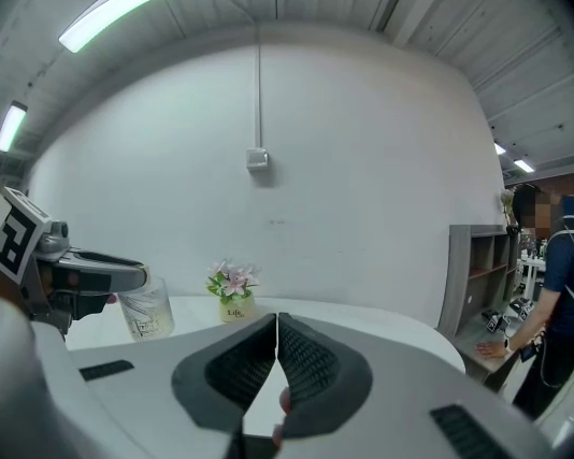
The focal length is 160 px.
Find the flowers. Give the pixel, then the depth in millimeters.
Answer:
(233, 283), 409 millimeters

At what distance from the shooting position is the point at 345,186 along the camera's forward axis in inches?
25.24

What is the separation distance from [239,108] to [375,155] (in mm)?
652

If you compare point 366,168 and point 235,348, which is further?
point 366,168

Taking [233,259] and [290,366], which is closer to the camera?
[290,366]

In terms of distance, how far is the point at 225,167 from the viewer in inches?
24.79

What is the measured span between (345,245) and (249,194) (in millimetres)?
441

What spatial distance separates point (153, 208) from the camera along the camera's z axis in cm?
62.3

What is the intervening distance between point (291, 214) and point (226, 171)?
32.7 centimetres

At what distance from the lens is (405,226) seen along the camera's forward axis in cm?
64.9

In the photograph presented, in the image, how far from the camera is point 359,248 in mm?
645

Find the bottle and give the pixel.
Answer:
(147, 314)

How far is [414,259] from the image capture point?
65.2cm

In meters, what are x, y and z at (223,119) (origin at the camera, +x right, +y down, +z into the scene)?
(-0.286, -0.500, 0.625)

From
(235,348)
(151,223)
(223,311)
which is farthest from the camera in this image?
(151,223)

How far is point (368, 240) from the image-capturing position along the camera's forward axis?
64.6 cm

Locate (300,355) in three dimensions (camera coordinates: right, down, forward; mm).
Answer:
(8, 73, 80)

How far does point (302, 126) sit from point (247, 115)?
0.25 m

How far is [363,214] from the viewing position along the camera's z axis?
644 mm
